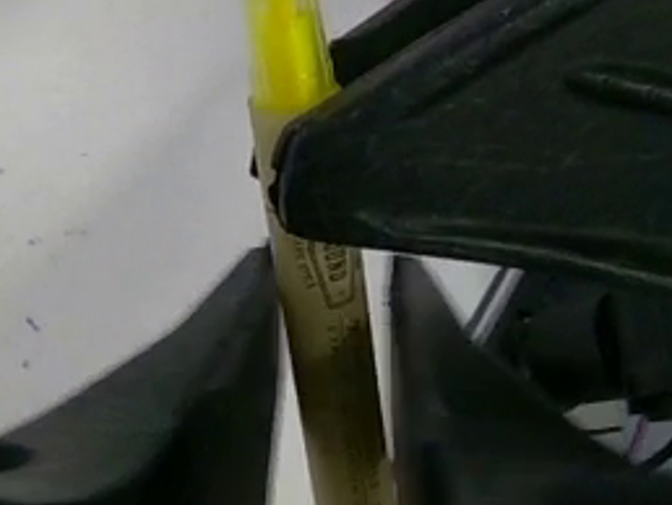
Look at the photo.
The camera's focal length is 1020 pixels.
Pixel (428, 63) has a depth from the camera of 11.0 cm.
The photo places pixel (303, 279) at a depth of 12.5 cm.
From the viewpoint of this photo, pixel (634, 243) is 12.3 cm away.
